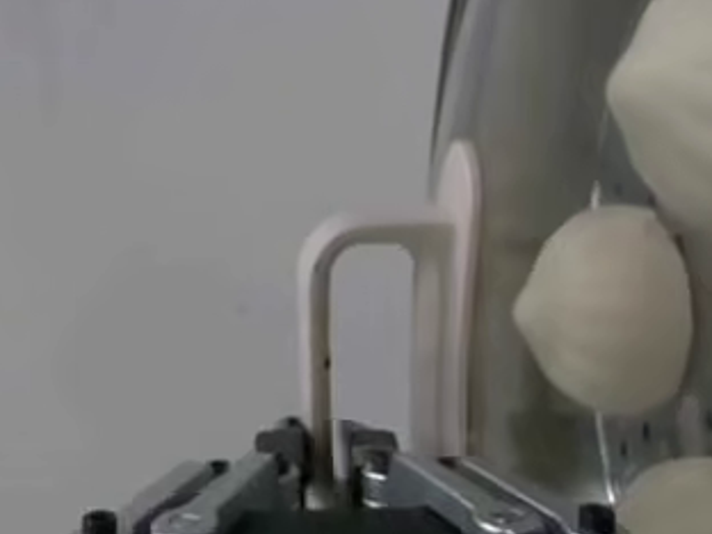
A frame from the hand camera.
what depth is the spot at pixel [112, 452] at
58 cm
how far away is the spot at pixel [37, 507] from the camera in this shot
58 cm
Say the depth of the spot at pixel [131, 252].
55 cm
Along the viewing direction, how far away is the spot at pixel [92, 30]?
51 cm
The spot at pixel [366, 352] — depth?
59 cm
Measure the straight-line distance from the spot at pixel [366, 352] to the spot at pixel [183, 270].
15 cm
